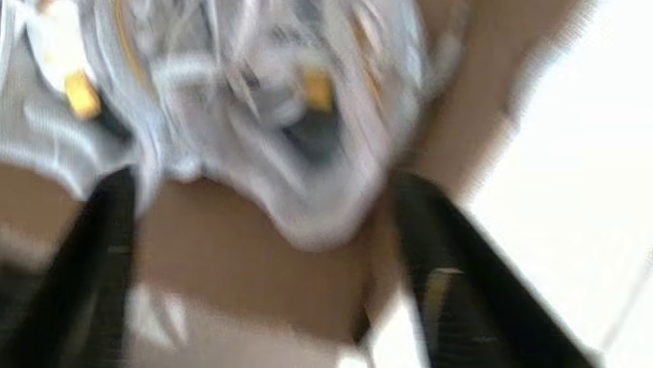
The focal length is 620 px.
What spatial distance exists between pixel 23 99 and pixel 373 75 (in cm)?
15.5

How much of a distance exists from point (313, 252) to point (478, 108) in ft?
0.39

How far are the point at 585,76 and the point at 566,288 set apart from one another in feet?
0.48

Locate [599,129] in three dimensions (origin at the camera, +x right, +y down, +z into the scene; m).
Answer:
(0.140, -0.028, 0.354)

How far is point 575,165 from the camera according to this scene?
1.207ft

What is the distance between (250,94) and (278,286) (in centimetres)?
10.1

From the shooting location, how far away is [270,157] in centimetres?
26.3

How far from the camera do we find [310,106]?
265mm

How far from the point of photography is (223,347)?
49.7 cm

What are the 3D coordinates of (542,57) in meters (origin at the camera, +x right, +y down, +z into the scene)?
(0.066, -0.040, 0.212)

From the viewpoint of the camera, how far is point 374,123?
261mm

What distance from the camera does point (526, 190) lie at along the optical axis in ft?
1.25

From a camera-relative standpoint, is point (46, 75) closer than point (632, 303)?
Yes

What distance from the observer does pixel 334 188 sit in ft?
0.87

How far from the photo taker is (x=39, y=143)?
262mm

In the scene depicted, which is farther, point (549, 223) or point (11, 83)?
point (549, 223)

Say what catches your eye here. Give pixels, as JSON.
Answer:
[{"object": "shoes", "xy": [194, 35]}]
